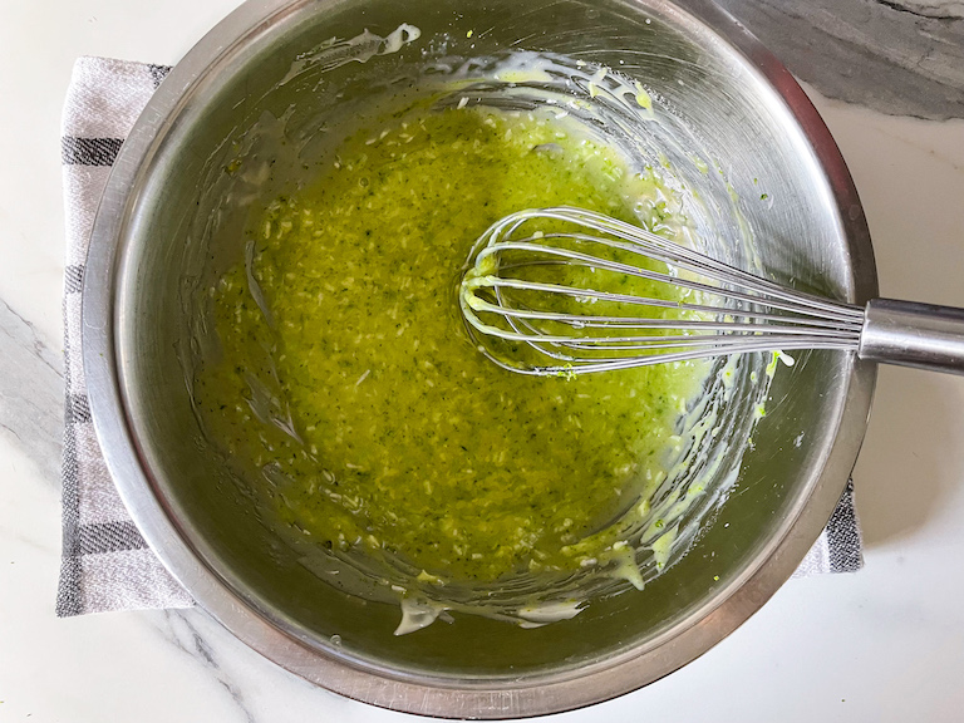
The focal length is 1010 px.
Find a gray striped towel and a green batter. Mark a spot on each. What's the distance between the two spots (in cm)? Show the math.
Gray striped towel: pixel (88, 478), depth: about 36.4 cm
Green batter: pixel (413, 369), depth: about 38.1 cm
Difference across the image: about 12.2 cm
Depth difference = 38.1 - 36.4 = 1.7 cm
Total distance = sqrt(difference across the image^2 + depth difference^2) = sqrt(12.2^2 + 1.7^2) = 12.3 cm
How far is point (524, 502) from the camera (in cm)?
38.3
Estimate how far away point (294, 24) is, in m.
0.322
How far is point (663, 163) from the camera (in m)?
0.385
